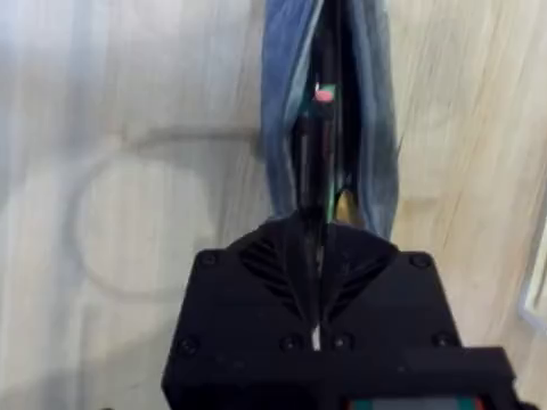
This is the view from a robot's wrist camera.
Input: Tell me whether the point at (260, 39) is closer to the camera than the point at (527, 369). Write 1 for yes and 0 for no.
Output: 1
Input: Give me the range from the camera to the point at (298, 133). No need to be exact.
Output: That's 23 centimeters.
Input: Depth-wise, the point at (23, 71) or the point at (280, 51): which comes first?
Output: Going with the point at (280, 51).
Input: What's the distance from my viewpoint to the point at (520, 43)? No need to be exact.
Output: I'd estimate 32 centimeters.
Input: Work out how far the point at (258, 112) is from the camera's viewpoint. No need to be exact.
Output: It's roughly 32 centimeters from the lens.
